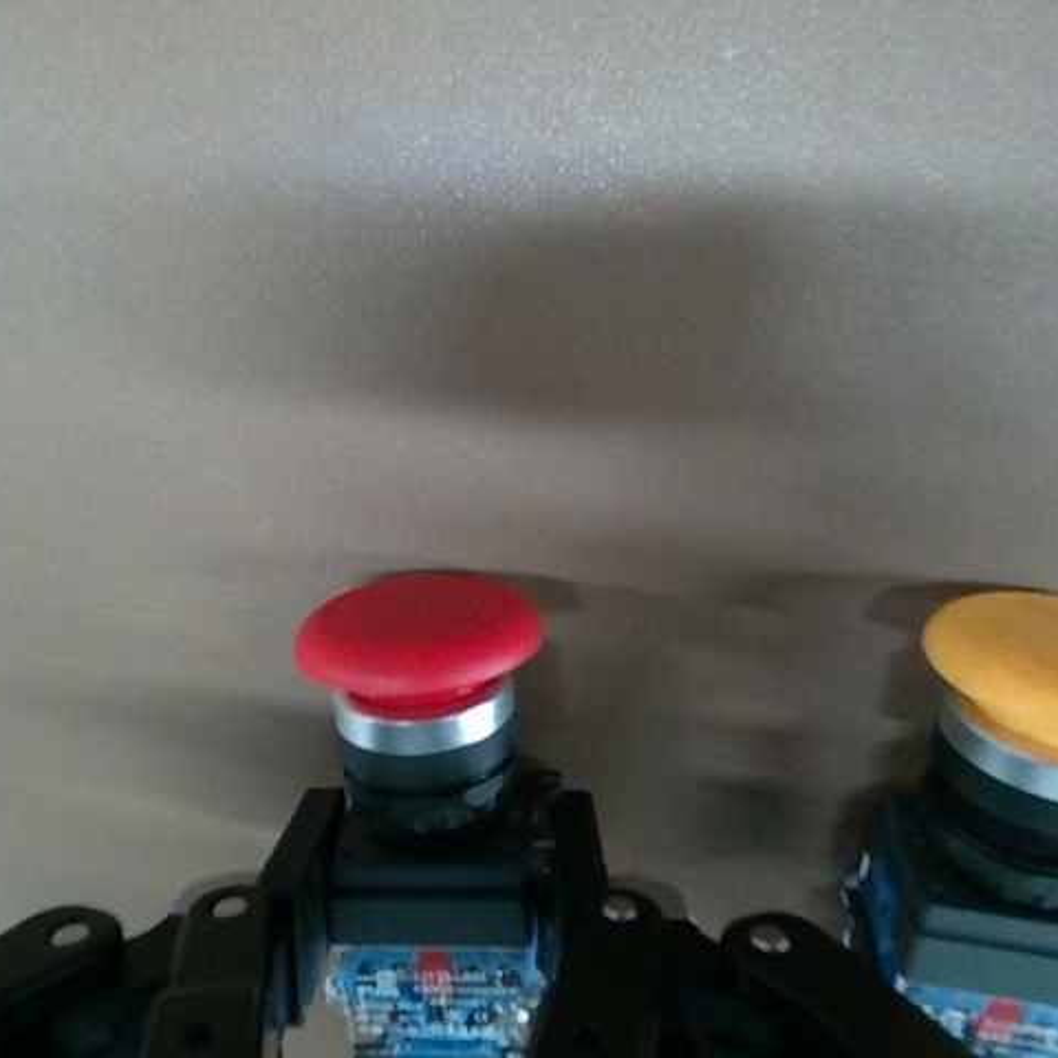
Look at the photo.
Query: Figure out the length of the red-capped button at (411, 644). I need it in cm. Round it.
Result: approximately 4 cm
